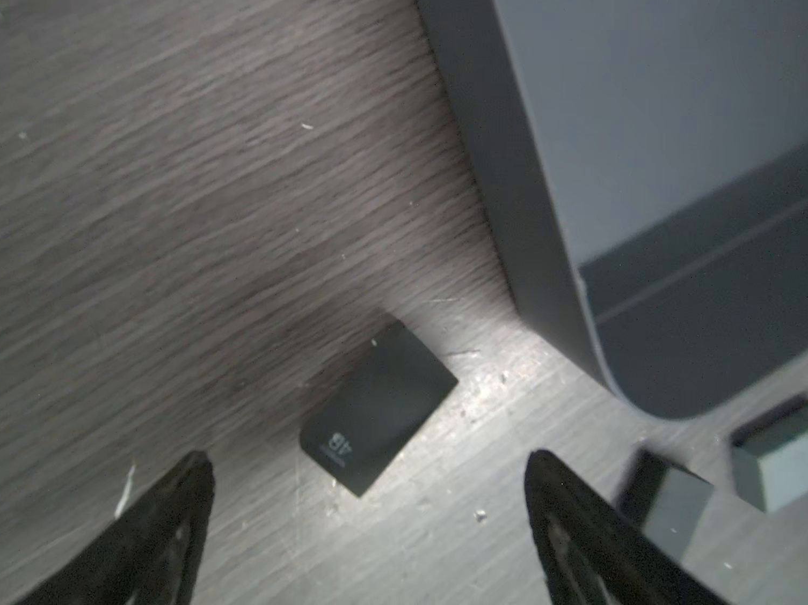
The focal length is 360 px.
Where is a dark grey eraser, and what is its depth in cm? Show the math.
Location: (666, 496)
Opposite edges: (626, 489), (697, 521)
Size in pixels = sqrt((697 - 626)^2 + (521 - 489)^2) = 78 px
Actual size ≈ 2.8 cm
Distance = focal length * actual size / size in pixels = 360 * 2.8 / 78 = 12.9 cm
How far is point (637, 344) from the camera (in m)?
0.111
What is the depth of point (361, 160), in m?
0.106
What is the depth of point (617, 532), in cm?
6.6
